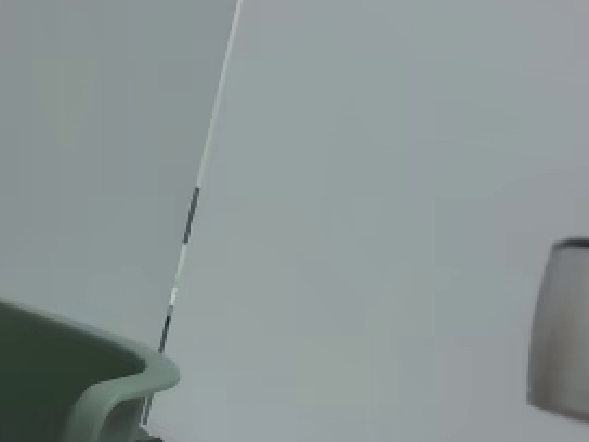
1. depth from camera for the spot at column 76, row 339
By my estimate, the spot at column 76, row 339 is 397 millimeters from the camera.
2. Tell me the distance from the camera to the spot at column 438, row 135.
From the viewpoint of this photo, the spot at column 438, row 135 is 925 millimeters away.
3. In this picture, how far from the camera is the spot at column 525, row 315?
The estimated depth of the spot at column 525, row 315 from the camera is 915 millimeters.
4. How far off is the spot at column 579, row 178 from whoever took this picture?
The spot at column 579, row 178 has a depth from the camera of 902 millimeters.
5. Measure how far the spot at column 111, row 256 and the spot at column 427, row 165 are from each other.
Taking depth into account, the spot at column 111, row 256 and the spot at column 427, row 165 are 227 millimeters apart.
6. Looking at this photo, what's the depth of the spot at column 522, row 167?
The spot at column 522, row 167 sits 911 millimeters from the camera.
